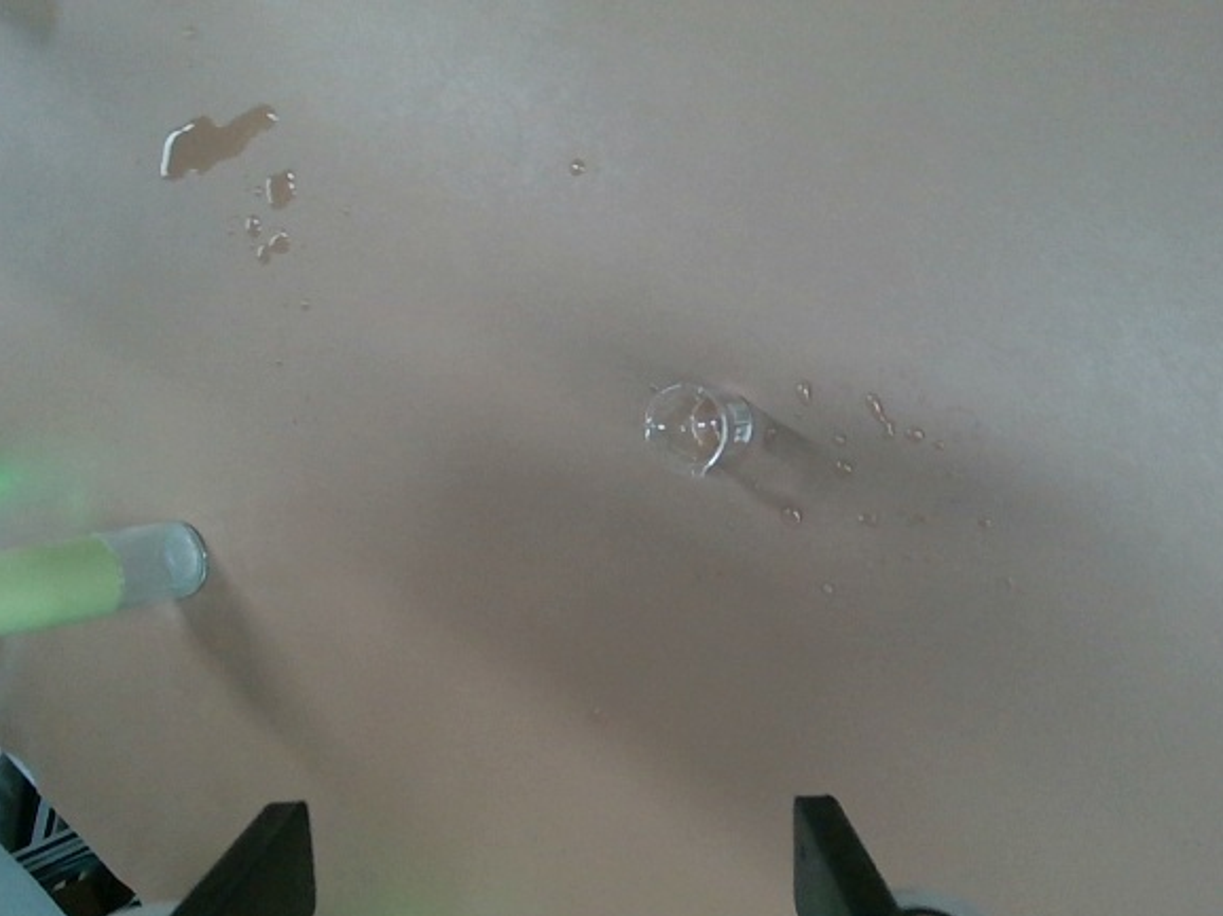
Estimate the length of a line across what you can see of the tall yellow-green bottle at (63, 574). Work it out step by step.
True size ≈ 6.7 cm
Edges: (57, 542), (73, 623)
Size in the image = √((73 - 57)² + (623 - 542)²) = 83 px
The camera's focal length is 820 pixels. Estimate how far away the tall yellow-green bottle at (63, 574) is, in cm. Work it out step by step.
Depth = focal length × true size / size in the image = 820 × 6.7 / 83 = 66.2 cm
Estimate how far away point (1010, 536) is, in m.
0.45
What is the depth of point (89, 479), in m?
0.84
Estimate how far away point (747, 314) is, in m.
0.50
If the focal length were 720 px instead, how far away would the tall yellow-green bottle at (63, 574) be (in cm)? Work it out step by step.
Depth = focal length × true size / size in the image = 720 × 6.7 / 83 = 58.1 cm
